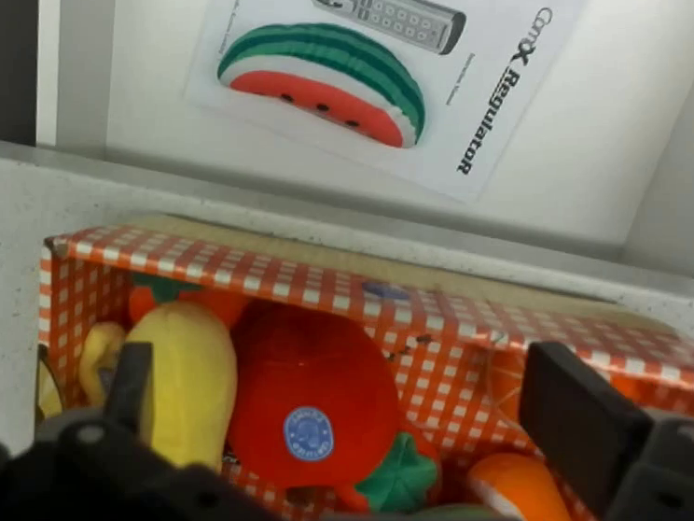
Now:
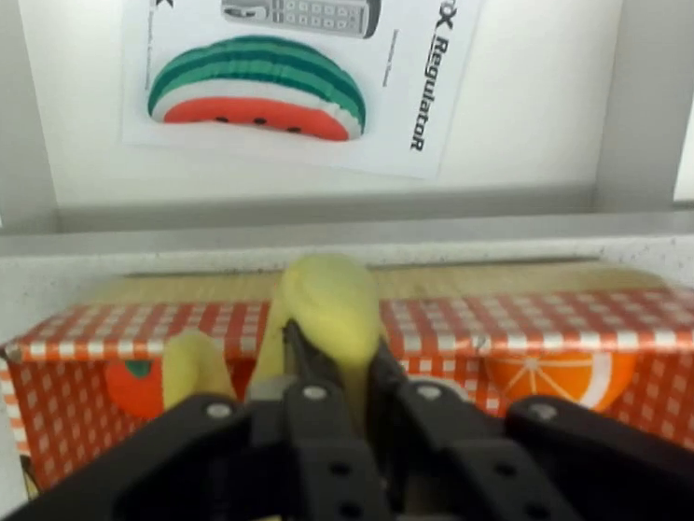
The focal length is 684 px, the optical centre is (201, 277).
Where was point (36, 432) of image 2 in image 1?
[59, 328]
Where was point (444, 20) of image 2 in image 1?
[520, 55]
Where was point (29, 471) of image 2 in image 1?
[45, 360]
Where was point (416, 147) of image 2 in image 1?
[462, 169]
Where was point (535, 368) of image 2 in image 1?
hidden
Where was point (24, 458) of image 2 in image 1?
[42, 348]
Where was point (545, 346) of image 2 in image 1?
hidden
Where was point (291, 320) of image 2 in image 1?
moved
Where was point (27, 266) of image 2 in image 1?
[77, 183]
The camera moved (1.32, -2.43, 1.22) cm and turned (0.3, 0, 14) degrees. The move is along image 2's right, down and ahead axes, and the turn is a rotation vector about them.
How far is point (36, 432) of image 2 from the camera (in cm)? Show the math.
In image 1: (59, 328)
Lens distortion: small
Corrected for the turn = (59, 328) rotated by (-0.3, 0, -14) degrees = (76, 364)
Disparity in y = 364 − 432 = -68 px
Pixels from centre = 364 − 277 = 87 px
Depth = (focal length × move down − pixels from centre × move ahead) ÷ disparity = (684 × (-2.43) − 87 × 1.22) ÷ (-68) = (-1662.12 − 106.14) ÷ (-68) = -1768.26 ÷ (-68) = 26.0 cm
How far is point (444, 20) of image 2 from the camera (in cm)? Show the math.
In image 1: (520, 55)
Lens distortion: small
Corrected for the turn = (520, 55) rotated by (-0.3, 0, -14) degrees = (457, -11)
Disparity in y = -11 − 20 = -31 px
Pixels from centre = -11 − 277 = -288 px
Depth = (focal length × move down − pixels from centre × move ahead) ÷ disparity = (684 × (-2.43) − (-288) × 1.22) ÷ (-31) = (-1662.12 − (-351.36)) ÷ (-31) = -1310.76 ÷ (-31) = 42.3 cm
